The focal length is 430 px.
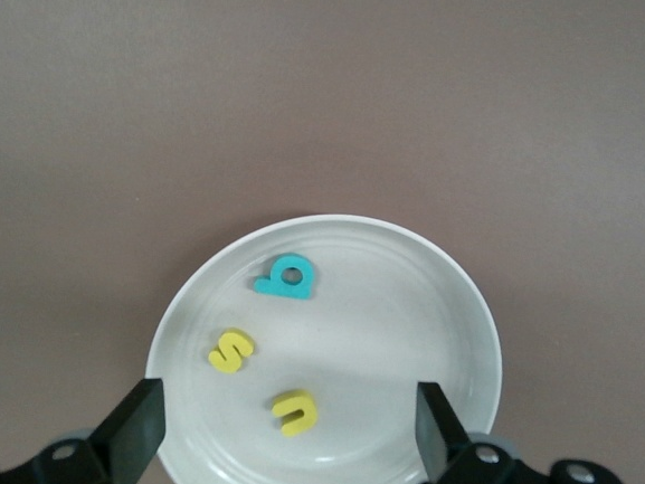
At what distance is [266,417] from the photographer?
262 millimetres

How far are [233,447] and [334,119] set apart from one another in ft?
0.667

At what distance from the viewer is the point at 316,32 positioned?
23.1 cm

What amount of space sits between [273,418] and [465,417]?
0.380ft

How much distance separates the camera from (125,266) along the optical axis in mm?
242

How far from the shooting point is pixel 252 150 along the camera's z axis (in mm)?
238

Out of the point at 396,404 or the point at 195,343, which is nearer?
the point at 195,343

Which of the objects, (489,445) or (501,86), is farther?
(501,86)

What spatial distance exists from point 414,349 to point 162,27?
0.750 feet

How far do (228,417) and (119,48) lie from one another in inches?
8.47

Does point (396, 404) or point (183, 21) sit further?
point (396, 404)

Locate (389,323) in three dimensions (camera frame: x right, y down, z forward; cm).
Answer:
(4.0, 4.8, 25.8)

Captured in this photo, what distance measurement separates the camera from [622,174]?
0.260 m

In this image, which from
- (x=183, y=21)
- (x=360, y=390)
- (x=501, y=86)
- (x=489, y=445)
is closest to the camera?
(x=489, y=445)

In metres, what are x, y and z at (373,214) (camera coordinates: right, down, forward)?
(0.030, -0.016, 0.250)

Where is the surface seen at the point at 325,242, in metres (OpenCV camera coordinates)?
(0.002, 0.000, 0.240)

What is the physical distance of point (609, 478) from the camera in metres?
0.096

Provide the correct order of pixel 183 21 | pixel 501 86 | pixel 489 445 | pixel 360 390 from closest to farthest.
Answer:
1. pixel 489 445
2. pixel 183 21
3. pixel 501 86
4. pixel 360 390

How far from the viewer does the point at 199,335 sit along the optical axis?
0.245m

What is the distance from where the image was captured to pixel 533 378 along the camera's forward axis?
278 mm

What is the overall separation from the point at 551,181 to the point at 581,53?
0.246 feet

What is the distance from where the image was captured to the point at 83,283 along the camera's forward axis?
242 mm

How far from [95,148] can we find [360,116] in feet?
0.475
